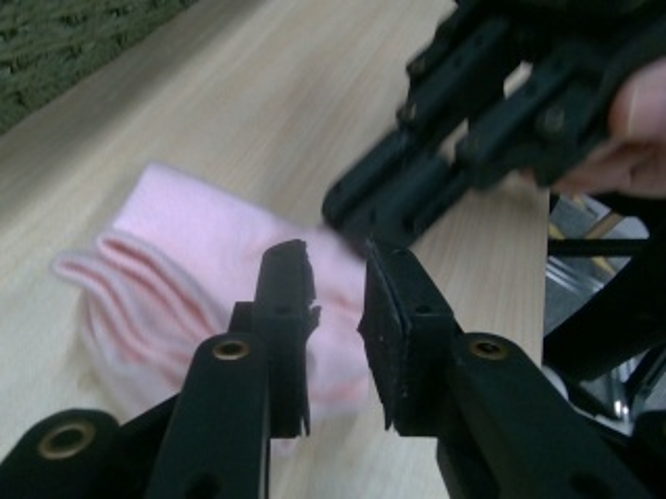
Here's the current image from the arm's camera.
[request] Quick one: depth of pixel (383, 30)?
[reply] around 11.9 inches
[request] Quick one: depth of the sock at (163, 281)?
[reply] around 5.2 inches
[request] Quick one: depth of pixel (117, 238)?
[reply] around 5.6 inches
